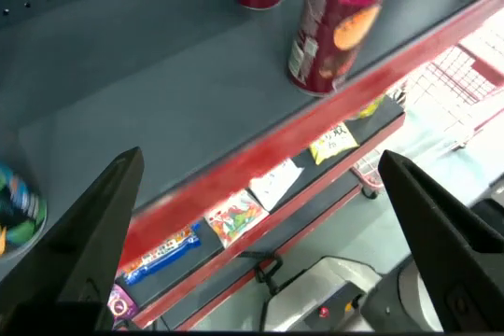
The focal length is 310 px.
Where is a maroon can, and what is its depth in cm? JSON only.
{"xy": [337, 20], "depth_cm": 25.9}
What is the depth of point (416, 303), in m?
0.369
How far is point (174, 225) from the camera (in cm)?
28.4
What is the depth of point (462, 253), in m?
0.080
